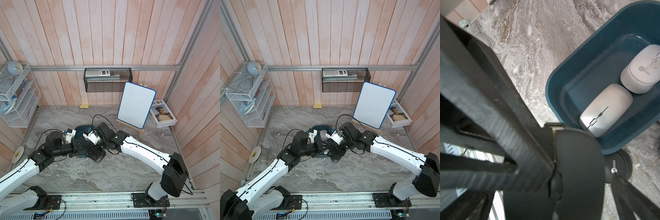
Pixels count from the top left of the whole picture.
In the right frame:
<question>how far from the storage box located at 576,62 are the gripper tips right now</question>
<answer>211 mm.</answer>
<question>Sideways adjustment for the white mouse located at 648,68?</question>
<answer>167 mm right.</answer>
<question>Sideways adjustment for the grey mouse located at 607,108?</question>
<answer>100 mm right.</answer>
